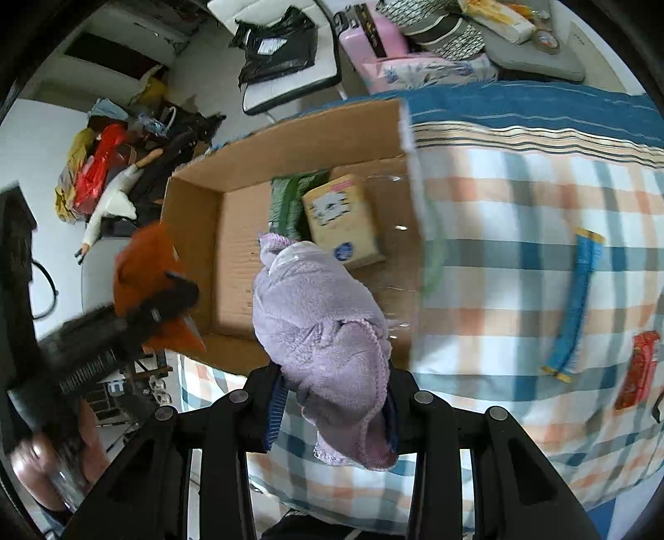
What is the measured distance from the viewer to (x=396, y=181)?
0.28 metres

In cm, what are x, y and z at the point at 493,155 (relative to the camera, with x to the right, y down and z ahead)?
(19.2, -14.8, 23.0)

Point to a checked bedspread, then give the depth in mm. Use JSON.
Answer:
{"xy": [519, 216], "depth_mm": 220}

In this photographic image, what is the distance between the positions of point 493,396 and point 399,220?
0.749 feet

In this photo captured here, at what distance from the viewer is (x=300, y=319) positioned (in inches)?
3.46

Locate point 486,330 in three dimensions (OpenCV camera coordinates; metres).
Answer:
(0.167, 0.053, 0.235)

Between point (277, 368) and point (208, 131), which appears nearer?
point (277, 368)

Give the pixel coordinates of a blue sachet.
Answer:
[573,308]

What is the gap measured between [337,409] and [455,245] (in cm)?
23.4

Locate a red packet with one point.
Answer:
[635, 370]

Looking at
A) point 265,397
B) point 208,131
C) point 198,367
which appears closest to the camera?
point 265,397

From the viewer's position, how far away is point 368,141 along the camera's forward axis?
249 mm

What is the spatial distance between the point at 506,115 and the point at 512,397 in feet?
1.13

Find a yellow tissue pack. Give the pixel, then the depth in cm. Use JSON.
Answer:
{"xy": [340, 220], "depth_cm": 25.3}

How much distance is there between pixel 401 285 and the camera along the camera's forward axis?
275mm

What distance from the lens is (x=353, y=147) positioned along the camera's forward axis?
26.5 centimetres

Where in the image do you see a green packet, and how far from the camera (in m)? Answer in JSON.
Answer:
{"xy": [286, 200], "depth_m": 0.286}

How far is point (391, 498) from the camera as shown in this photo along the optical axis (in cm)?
26.5

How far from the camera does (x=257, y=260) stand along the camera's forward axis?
1.169 ft

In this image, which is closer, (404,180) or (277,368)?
(277,368)

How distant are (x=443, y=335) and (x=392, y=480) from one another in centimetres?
21.8

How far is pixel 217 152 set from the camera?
0.26 meters

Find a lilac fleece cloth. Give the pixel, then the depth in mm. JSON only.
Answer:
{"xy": [320, 328], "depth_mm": 86}
